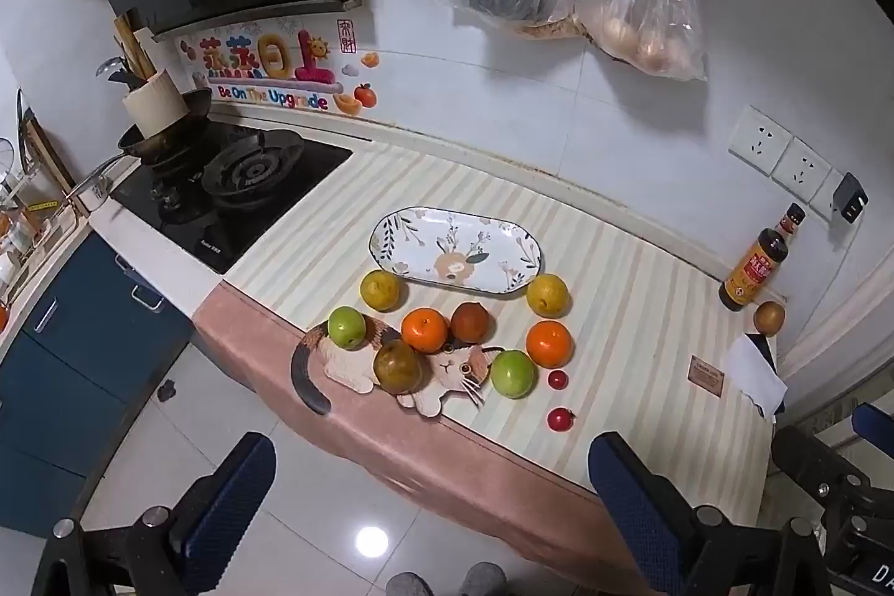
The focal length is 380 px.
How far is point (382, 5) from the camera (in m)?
0.524
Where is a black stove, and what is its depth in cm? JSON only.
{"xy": [218, 190], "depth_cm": 70.1}
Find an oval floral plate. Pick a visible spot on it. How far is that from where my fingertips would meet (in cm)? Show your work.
Where the fingertips would meet: at (429, 422), depth ≈ 13.1 cm
Oval floral plate: at (439, 246), depth ≈ 63.4 cm
Ahead = object depth - fingertip depth = 63.4 - 13.1 = 50.3 cm
Right of the fingertips ≈ 1.6 cm
Down from the fingertips ≈ -16.2 cm
Total distance = sqrt(ahead^2 + right^2 + down^2) = sqrt(50.3^2 + 1.6^2 + (-16.2)^2) = 52.9 cm
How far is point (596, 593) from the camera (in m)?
0.932
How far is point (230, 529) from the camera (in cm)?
7.9
